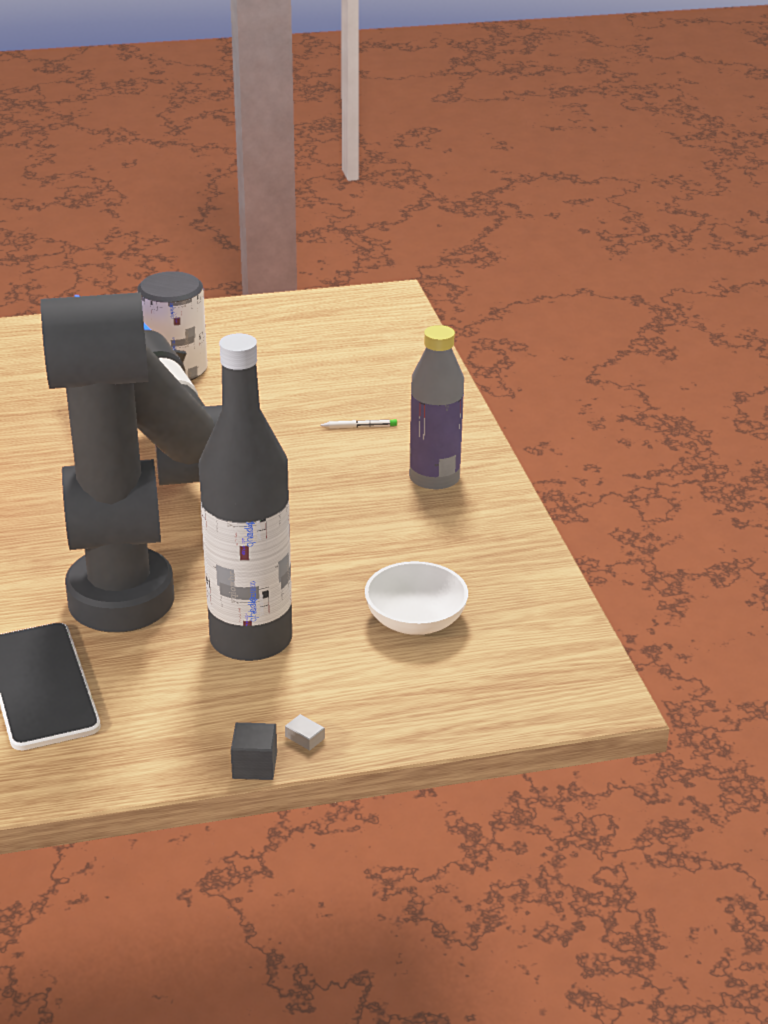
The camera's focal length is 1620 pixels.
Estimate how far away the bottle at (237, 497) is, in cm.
137.8
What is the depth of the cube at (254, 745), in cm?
130.2
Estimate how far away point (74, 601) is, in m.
1.48
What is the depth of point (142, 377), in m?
1.34
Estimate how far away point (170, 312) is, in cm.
181.5
